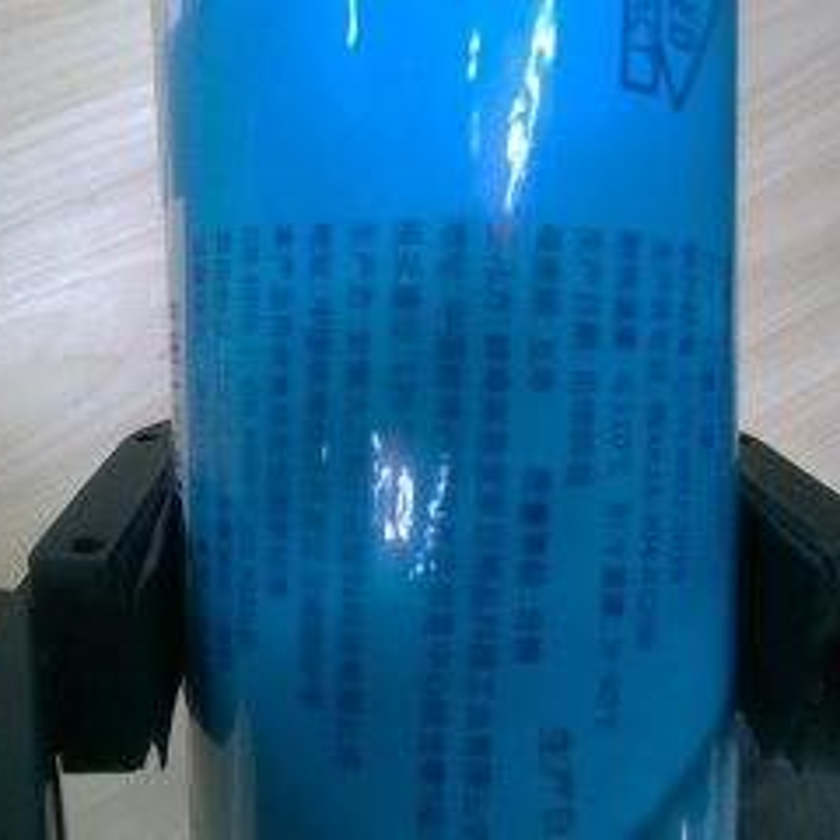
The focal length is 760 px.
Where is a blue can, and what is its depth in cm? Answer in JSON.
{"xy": [456, 421], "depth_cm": 6.4}
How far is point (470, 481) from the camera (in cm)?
6.4
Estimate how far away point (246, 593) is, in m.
0.07
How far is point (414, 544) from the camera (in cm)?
6.5
